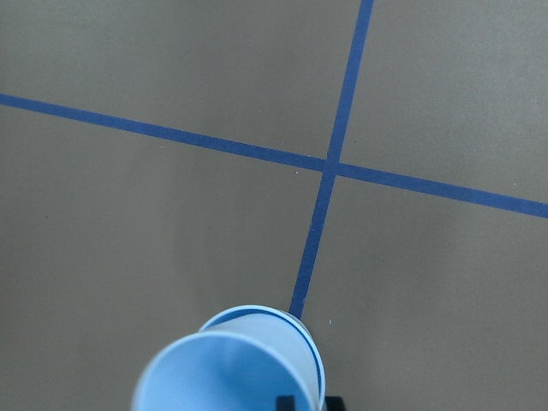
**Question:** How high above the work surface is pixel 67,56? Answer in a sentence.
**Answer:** Measured up from the work surface, pixel 67,56 is at 0 mm.

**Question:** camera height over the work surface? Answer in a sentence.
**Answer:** The lens's height over the work surface is 299 mm.

